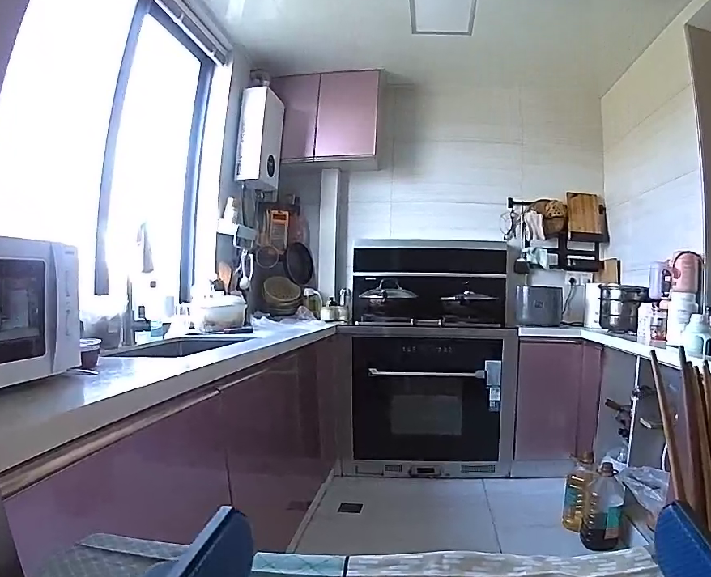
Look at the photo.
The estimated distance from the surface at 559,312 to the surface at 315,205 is 1.56 m.
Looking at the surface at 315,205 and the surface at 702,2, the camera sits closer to the surface at 702,2.
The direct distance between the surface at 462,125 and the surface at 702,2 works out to 1.67 m.
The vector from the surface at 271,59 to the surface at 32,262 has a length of 2.25 m.
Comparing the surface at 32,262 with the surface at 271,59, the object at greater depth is the surface at 271,59.
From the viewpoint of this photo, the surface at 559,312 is 2.44 m away.
